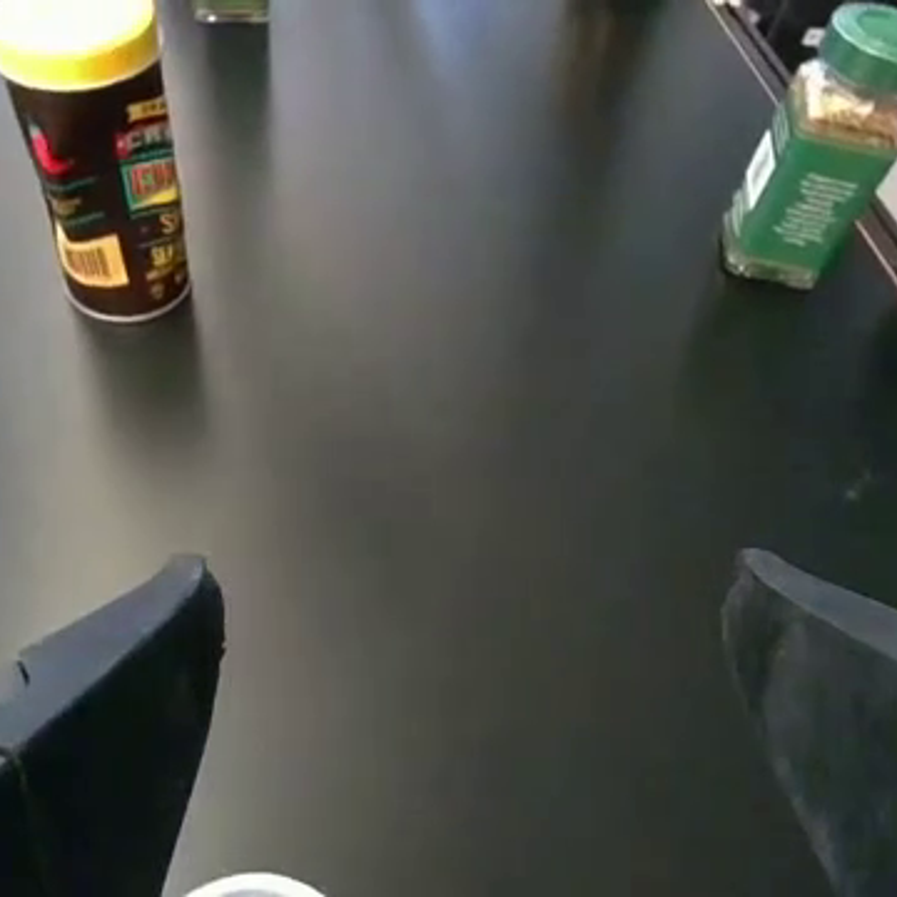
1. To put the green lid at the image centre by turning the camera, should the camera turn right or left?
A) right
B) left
A)
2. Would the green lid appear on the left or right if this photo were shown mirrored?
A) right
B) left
B)
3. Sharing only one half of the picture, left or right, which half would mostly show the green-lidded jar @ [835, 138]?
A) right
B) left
A)
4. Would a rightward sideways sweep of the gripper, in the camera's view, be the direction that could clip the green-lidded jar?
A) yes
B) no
A)
